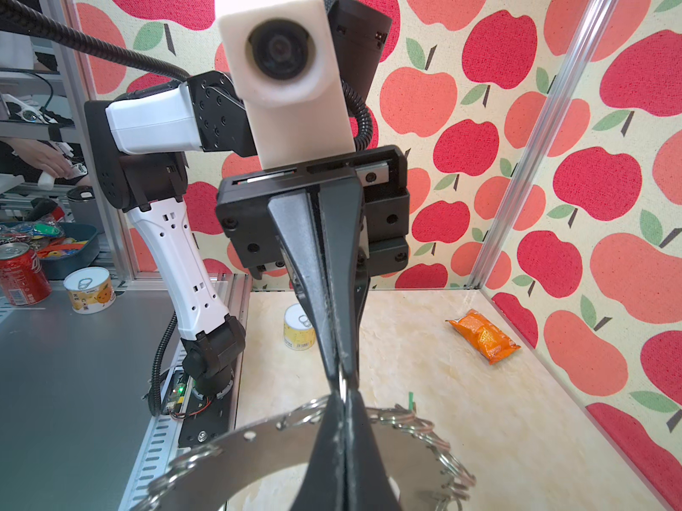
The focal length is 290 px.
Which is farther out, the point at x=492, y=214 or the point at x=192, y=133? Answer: The point at x=492, y=214
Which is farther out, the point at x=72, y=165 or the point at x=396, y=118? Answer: The point at x=72, y=165
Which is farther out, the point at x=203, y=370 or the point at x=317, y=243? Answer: The point at x=203, y=370
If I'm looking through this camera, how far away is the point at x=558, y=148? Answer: 71.0 centimetres
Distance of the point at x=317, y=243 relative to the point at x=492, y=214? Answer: 87.8 centimetres
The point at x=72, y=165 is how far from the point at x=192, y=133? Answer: 84.7 centimetres
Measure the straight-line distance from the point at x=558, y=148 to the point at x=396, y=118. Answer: 42.6 centimetres
